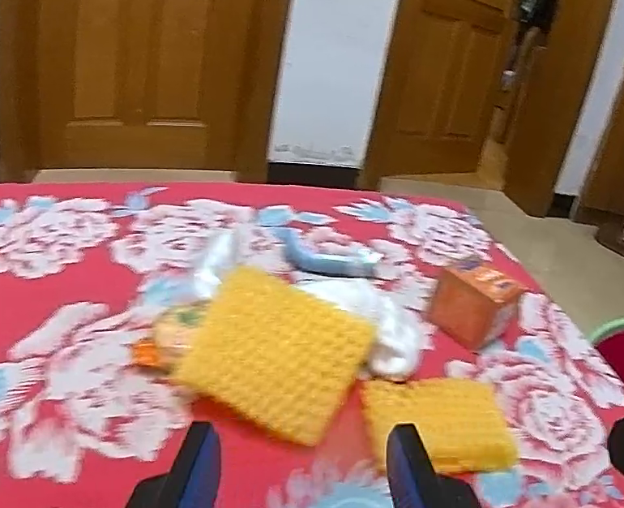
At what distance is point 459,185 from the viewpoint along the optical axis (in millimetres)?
2268

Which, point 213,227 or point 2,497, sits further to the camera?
point 213,227

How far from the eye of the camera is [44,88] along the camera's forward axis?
1.573 metres

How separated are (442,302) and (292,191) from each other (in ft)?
0.728

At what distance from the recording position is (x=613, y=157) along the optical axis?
2031 mm

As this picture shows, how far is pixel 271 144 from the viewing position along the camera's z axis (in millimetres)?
1712

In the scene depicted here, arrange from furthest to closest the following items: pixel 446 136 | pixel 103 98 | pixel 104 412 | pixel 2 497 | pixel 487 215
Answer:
pixel 446 136 > pixel 487 215 > pixel 103 98 > pixel 104 412 > pixel 2 497

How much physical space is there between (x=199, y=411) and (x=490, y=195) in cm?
223.8

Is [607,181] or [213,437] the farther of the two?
[607,181]

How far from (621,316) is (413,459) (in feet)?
5.870

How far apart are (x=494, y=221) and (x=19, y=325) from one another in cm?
195.8

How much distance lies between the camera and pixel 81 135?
1.699 m

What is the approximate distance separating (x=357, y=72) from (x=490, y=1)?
892 mm

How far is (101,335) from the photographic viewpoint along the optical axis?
274mm

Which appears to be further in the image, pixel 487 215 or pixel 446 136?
pixel 446 136

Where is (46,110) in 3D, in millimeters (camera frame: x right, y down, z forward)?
(-978, -556, 1618)

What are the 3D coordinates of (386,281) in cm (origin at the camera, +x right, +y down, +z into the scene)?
(5.7, 2.0, 37.9)

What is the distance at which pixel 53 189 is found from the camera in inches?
17.02

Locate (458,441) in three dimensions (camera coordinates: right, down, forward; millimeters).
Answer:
(72, 90, 224)

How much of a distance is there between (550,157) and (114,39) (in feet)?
6.079

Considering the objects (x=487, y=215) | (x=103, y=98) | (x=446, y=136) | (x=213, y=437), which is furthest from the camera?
(x=446, y=136)

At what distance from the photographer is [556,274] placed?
66.54 inches

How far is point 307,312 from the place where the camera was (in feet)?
0.841
